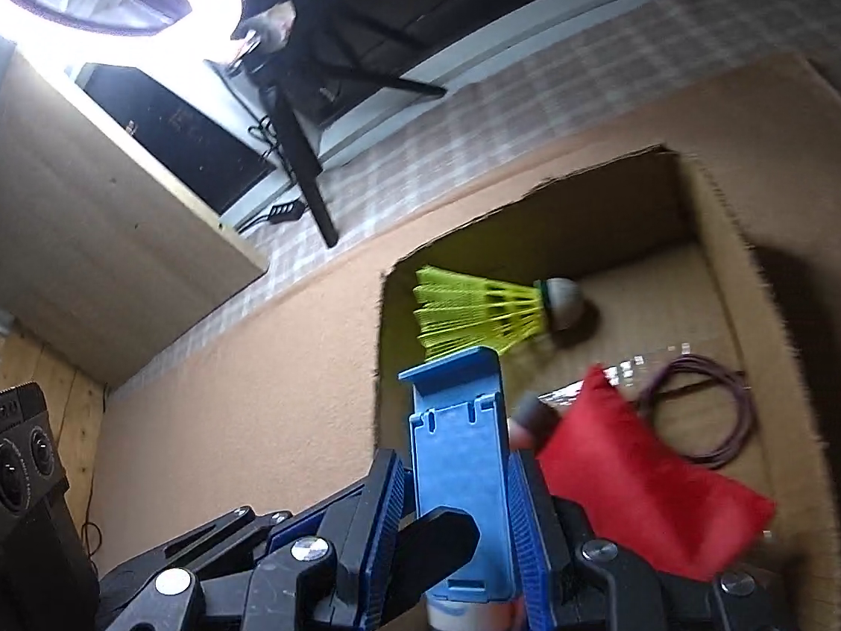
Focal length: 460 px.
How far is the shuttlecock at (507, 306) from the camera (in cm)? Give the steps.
Physical size ≈ 7.9 cm
Endpoints: (415, 313), (583, 301)
Apparent size = √((583 - 415)² + (313 - 301)²) = 168 px
Depth = focal length · physical size / apparent size = 460 · 7.9 / 168 = 21.6 cm
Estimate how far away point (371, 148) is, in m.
0.444
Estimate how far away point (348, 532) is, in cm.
8.4
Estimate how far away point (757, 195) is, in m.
0.194
